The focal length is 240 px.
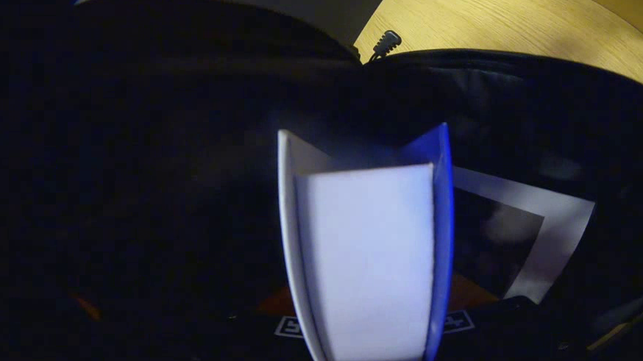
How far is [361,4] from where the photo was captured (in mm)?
324

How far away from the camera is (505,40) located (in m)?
0.141

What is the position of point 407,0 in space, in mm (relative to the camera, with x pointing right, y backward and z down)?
(129, -265, -344)

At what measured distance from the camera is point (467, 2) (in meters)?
0.166

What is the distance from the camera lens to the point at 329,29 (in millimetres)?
376

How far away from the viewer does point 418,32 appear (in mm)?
258

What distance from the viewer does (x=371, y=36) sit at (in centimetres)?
36.9

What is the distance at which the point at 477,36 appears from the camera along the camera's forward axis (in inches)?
6.74

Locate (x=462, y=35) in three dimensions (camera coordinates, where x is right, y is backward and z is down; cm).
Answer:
(16.1, -19.1, -19.5)

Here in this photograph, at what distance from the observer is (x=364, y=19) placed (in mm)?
365

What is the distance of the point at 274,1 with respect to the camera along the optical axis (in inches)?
11.10
